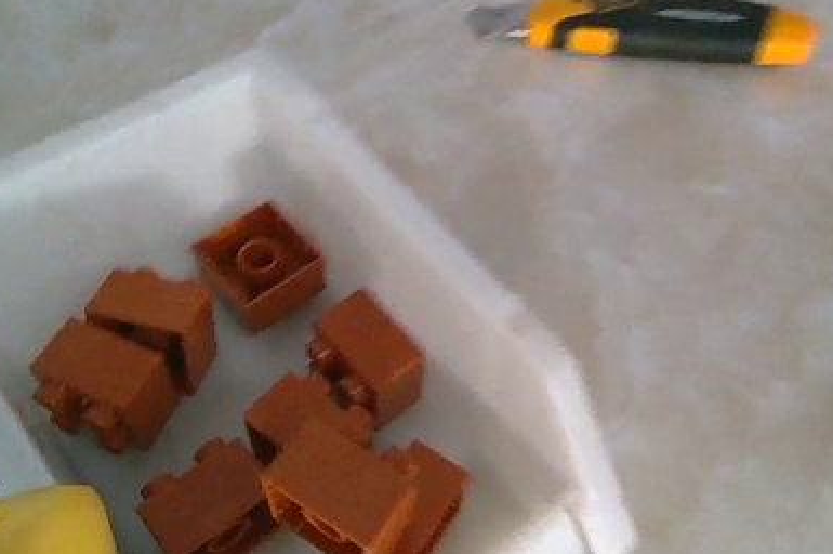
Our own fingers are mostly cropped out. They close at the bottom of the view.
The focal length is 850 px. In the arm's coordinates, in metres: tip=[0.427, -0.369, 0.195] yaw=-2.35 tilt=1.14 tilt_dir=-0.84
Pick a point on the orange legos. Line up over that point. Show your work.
Orange legos: pixel (336, 485)
Where the gripper would land: below the image
Gap right in the image ≈ -0.030 m
Gap up in the image ≈ 0.048 m
Image right, in the arm's axes = (cos(yaw), sin(yaw)) = (cos(-2.35), sin(-2.35)) = (-0.703, -0.711)
Image up, in the arm's axes = (-sin(yaw), cos(yaw)) = (0.711, -0.703)
Move = gap right * image right + gap up * image up = -0.030 * (-0.703, -0.711) + 0.048 * (0.711, -0.703) = (0.055, -0.012) m
New position = tip + move = (0.427, -0.369) + (0.055, -0.012) = (0.482, -0.381) m
Distance to move = sqrt(0.055^2 + (-0.012)^2) = 0.056 m
Lined up before moving (within 0.02 m)? 0.056 >= 0.02, so no
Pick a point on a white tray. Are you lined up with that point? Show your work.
White tray: pixel (498, 351)
Where the gripper would land: below the image
Gap right in the image ≈ 0.007 m
Gap up in the image ≈ 0.084 m
Image right, in the arm's axes = (cos(yaw), sin(yaw)) = (cos(-2.35), sin(-2.35)) = (-0.703, -0.711)
Image up, in the arm's axes = (-sin(yaw), cos(yaw)) = (0.711, -0.703)
Move = gap right * image right + gap up * image up = 0.007 * (-0.703, -0.711) + 0.084 * (0.711, -0.703) = (0.055, -0.064) m
New position = tip + move = (0.427, -0.369) + (0.055, -0.064) = (0.482, -0.433) m
Distance to move = sqrt(0.055^2 + (-0.064)^2) = 0.084 m
Lined up (within 0.02 m)? 0.084 >= 0.02, so no
